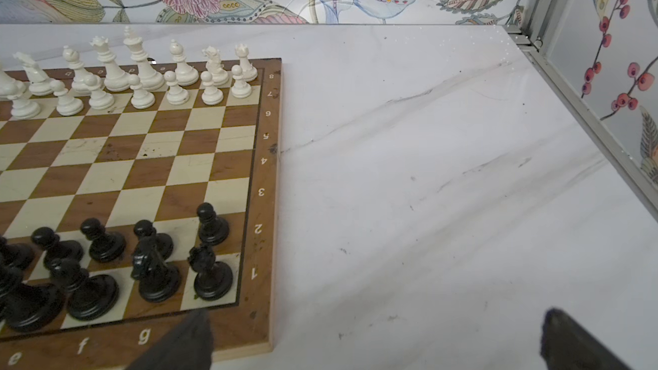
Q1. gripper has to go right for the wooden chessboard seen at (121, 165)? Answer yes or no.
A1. No.

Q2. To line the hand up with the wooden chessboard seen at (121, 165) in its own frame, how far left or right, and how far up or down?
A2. 165 mm to the left, then 30 mm down.

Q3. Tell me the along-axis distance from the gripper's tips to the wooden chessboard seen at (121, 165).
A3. Roughly 131 mm.

